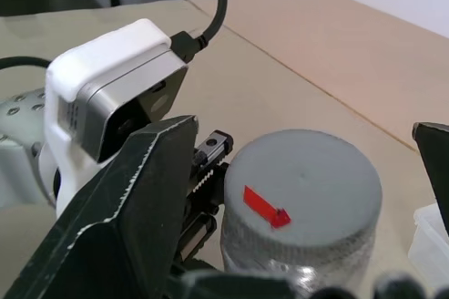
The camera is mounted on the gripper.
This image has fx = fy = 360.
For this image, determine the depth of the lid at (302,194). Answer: I'd say 9.4cm.
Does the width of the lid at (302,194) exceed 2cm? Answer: yes
